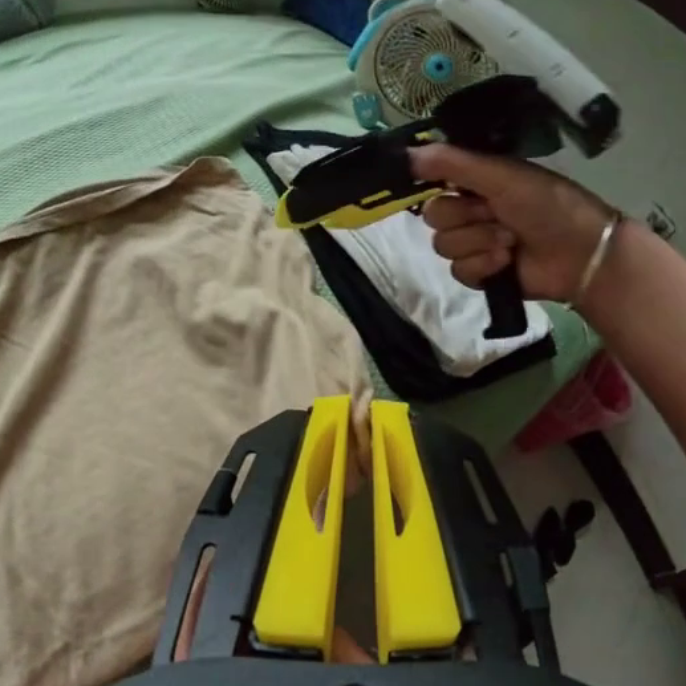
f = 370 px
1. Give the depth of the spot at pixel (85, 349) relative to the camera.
18.8 cm
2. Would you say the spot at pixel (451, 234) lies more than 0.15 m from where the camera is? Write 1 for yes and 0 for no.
1
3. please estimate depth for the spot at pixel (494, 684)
3.8 cm
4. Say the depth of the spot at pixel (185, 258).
23.5 cm
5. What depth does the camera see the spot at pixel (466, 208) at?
18.1 cm
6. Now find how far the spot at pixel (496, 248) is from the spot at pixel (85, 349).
23.2 cm
